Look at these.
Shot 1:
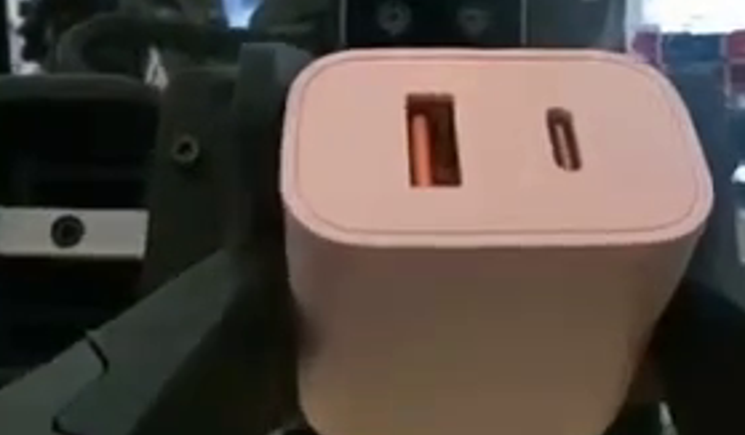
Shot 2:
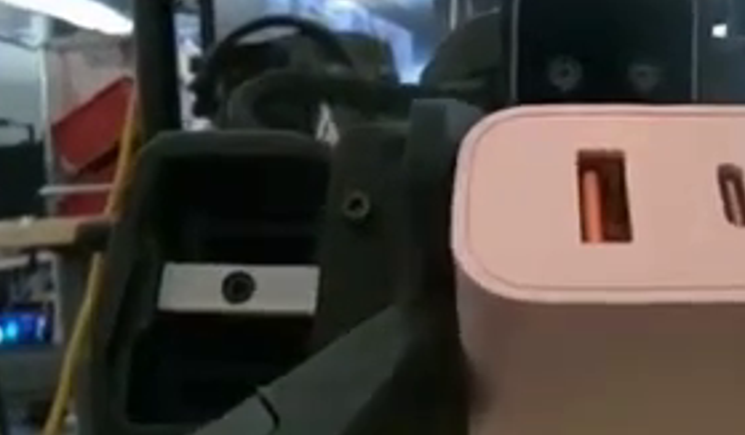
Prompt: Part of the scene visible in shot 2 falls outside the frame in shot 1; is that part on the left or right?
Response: left

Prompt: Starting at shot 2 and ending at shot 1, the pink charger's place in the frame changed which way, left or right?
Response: left

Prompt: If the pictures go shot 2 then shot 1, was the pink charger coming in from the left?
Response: no

